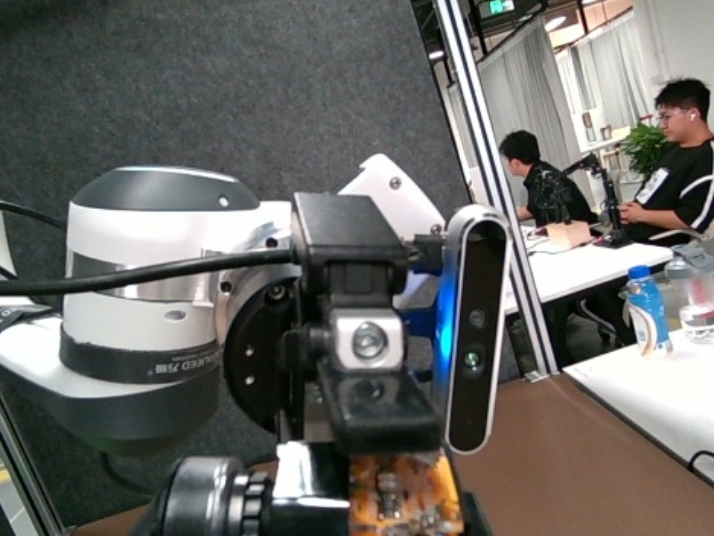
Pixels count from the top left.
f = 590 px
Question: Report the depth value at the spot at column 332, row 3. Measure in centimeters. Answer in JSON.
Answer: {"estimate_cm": 128.8}

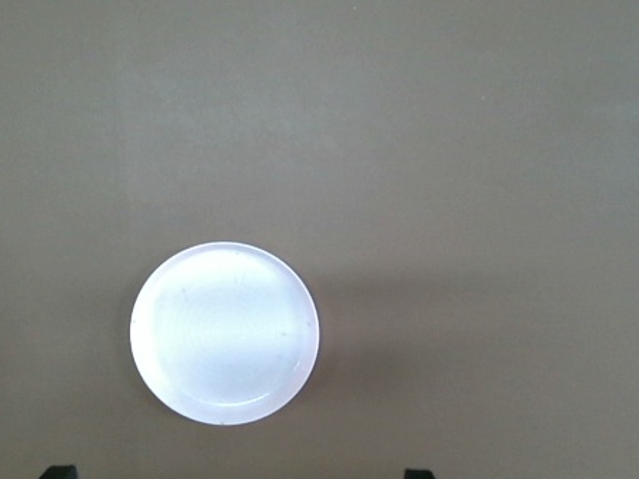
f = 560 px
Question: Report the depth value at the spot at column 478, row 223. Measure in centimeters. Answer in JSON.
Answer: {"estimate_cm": 56.8}

